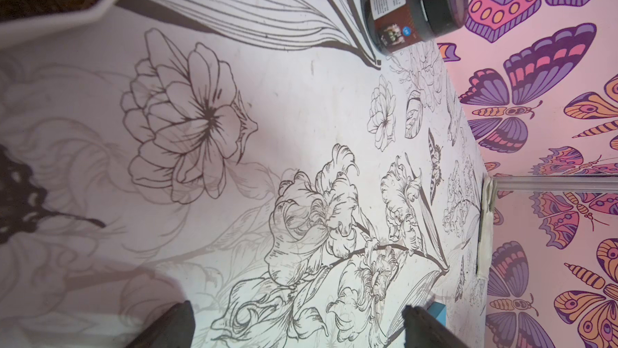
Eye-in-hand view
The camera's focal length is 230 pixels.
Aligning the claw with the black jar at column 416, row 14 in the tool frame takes 8.2 centimeters right and 11.7 centimeters up.
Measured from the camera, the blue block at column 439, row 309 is 32.7 centimeters away.
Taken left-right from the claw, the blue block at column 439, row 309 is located 19.3 centimeters right.
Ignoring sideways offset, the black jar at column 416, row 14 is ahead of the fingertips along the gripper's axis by 13.9 centimeters.
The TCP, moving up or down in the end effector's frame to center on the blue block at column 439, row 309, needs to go 20.4 centimeters down.
